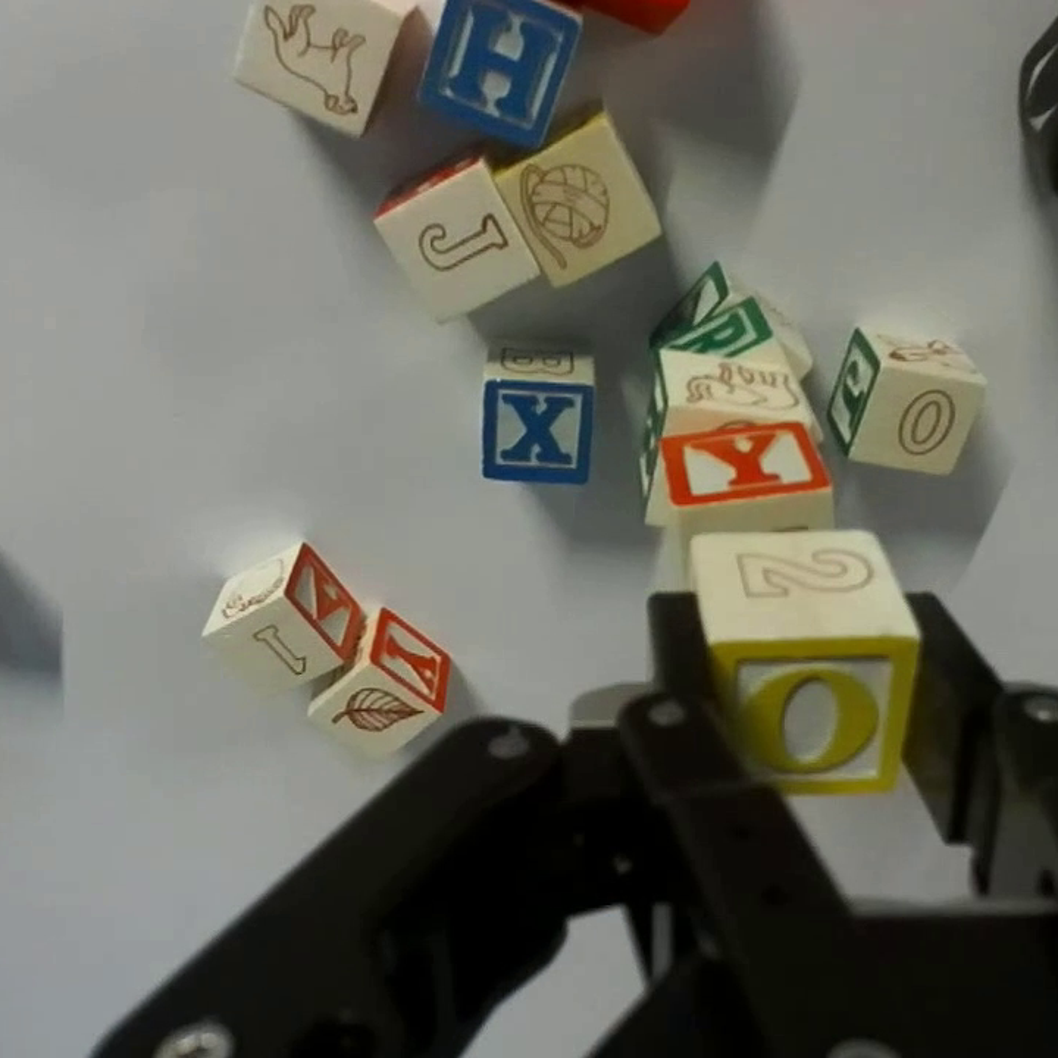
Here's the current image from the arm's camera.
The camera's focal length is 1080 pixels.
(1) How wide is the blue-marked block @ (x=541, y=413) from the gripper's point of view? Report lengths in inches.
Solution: approx. 1.1 inches
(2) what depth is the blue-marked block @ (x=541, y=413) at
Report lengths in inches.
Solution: approx. 11.1 inches
